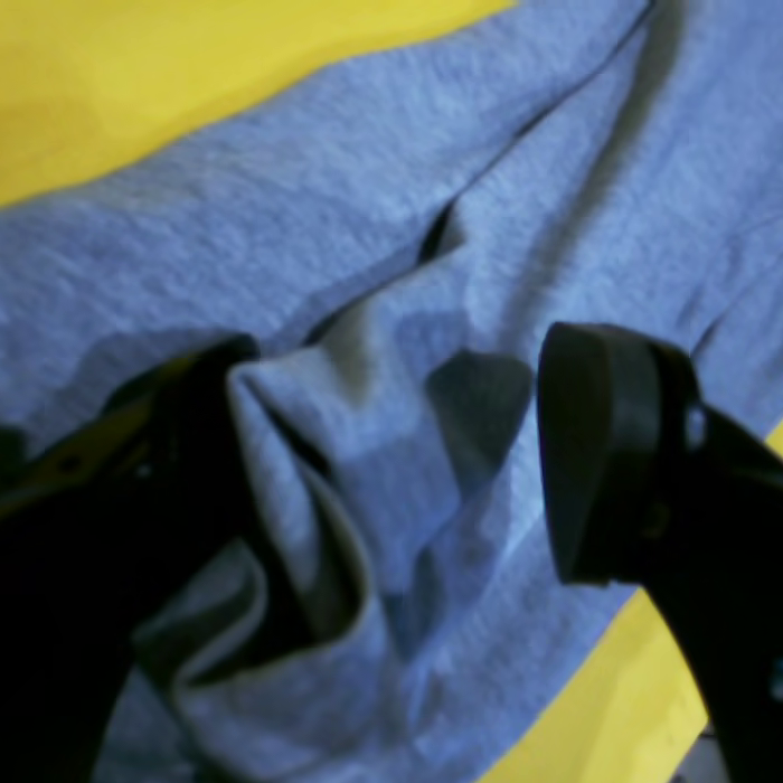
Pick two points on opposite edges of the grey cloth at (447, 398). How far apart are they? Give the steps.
Actual size ≈ 17.9 cm
Edges: (321, 72), (560, 687)
Size in pixels = √((560 - 321)² + (687 - 72)²) = 660 px
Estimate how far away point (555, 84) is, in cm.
18.3
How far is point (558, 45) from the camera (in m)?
0.181
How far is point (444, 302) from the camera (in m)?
0.142
